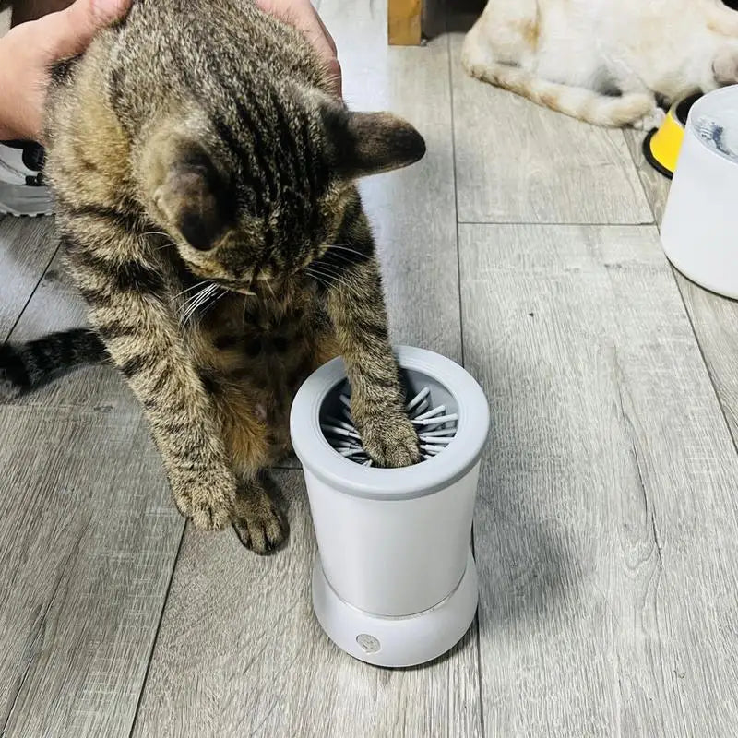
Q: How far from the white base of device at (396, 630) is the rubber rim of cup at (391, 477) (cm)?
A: Just about 12.9 centimetres.
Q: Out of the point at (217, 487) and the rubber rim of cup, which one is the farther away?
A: That would be the point at (217, 487).
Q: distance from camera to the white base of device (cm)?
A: The camera is 68.2 centimetres from the white base of device.
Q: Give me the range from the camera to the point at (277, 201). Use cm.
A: It's roughly 57.2 centimetres from the lens.
